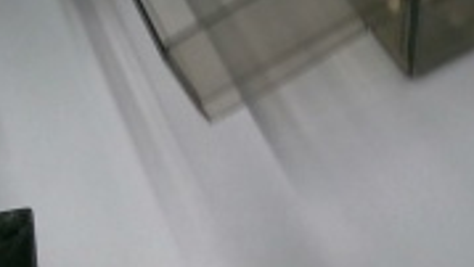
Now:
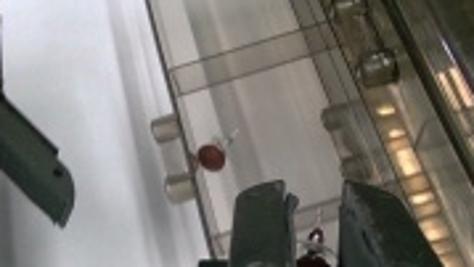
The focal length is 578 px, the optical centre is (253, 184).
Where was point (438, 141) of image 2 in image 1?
out of view
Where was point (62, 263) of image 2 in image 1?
out of view
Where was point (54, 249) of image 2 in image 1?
out of view
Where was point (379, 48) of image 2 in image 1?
out of view
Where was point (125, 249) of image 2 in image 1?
[43, 17]
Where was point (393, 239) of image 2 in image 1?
on the gripper
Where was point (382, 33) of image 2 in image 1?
out of view
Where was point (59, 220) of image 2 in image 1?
out of view
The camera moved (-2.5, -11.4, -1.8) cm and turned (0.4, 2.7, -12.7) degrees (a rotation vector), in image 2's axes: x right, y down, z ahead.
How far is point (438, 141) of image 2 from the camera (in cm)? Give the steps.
Same point in image 1: out of view, so can't triangulate
Depth by eye ~ 15.8 cm
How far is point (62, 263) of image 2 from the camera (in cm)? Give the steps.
Same point in image 1: out of view, so can't triangulate
Depth by eye ~ 24.9 cm
